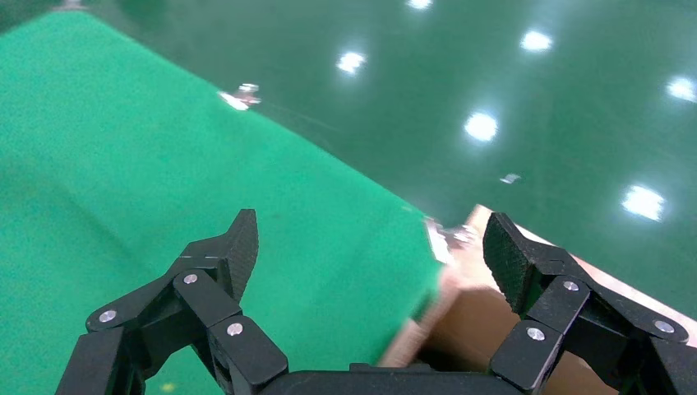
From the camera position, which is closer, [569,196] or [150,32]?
[569,196]

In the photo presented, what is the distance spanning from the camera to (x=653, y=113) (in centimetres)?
60.4

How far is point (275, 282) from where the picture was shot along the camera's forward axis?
0.518 m

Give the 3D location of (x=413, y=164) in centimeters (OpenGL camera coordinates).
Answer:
(10.5, 6.2, -59.9)

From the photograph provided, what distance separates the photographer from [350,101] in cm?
67.4

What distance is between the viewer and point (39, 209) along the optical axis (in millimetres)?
627

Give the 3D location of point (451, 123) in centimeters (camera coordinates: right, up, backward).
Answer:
(17.7, 13.7, -63.1)

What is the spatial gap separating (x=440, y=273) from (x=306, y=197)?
0.778 feet

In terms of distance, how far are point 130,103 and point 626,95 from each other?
37.30 inches

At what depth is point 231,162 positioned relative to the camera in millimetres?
629

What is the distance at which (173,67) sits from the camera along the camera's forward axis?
767 millimetres

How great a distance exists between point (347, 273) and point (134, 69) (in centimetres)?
66.8

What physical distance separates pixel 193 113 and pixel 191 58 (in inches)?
6.49

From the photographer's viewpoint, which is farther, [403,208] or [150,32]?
[150,32]

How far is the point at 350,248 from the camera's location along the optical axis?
0.532 meters

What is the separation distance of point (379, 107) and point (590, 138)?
0.360m

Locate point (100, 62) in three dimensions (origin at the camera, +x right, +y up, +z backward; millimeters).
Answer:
(-566, 313, -803)

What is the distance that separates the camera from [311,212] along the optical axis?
56.7cm

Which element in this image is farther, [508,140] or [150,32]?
[150,32]

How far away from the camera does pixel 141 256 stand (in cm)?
56.1

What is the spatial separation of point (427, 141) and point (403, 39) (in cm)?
26.5
